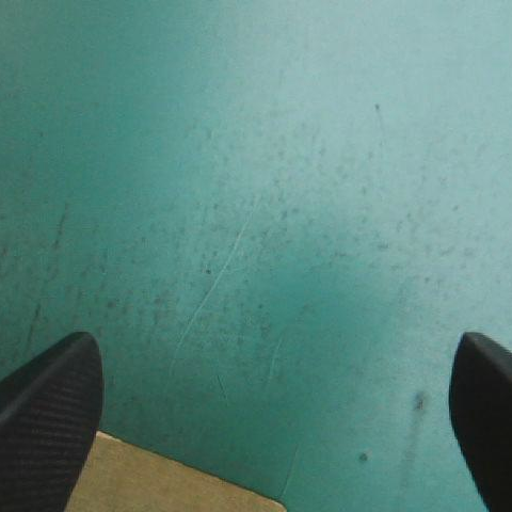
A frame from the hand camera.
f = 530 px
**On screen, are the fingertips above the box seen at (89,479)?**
Yes

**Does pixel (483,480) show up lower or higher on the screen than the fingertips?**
Lower

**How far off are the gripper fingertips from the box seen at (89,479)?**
Approx. 0.187 meters

